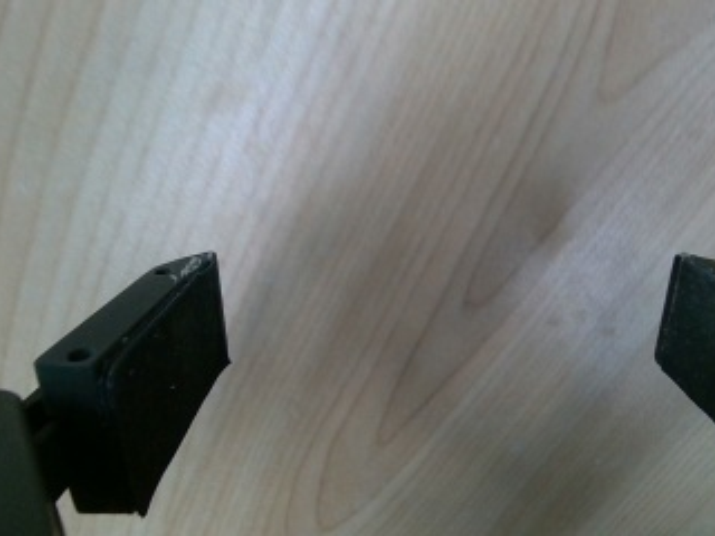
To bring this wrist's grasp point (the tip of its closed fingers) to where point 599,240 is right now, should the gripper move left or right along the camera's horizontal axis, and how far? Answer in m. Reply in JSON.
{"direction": "right", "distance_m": 0.044}

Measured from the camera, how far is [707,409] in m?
0.080

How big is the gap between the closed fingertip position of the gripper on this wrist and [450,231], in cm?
2.0

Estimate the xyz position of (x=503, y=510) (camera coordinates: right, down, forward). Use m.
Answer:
(0.047, 0.078, 0.152)

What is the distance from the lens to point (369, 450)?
0.147 meters

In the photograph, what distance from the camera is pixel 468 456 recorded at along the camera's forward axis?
0.145 metres

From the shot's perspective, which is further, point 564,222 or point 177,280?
point 564,222

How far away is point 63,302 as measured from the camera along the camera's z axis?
0.138 m

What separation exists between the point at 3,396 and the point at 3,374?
0.100 m

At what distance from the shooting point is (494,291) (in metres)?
0.125

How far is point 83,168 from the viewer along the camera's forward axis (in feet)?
0.406

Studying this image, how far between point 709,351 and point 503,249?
0.170ft

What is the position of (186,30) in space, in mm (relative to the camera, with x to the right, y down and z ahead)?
(-38, -53, 110)

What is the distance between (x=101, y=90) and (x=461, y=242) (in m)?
0.093

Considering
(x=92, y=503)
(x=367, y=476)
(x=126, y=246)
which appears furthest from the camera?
(x=367, y=476)

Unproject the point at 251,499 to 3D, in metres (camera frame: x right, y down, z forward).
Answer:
(-0.034, 0.074, 0.158)

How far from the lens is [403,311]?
130 mm

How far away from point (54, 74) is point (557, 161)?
119 millimetres

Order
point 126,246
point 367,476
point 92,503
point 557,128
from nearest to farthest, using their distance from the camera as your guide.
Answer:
point 92,503, point 557,128, point 126,246, point 367,476

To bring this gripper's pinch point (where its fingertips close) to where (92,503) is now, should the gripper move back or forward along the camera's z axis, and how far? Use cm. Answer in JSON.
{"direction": "back", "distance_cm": 4.4}

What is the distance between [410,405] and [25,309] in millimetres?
110

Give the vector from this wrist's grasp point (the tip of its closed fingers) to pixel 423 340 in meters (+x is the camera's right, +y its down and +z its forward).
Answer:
(0.001, 0.012, 0.020)

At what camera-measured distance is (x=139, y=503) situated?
0.070m

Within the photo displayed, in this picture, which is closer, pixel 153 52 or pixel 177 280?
pixel 177 280

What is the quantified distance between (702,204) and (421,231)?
69mm

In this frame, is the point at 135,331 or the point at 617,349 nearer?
the point at 135,331

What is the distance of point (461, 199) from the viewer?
0.118 m
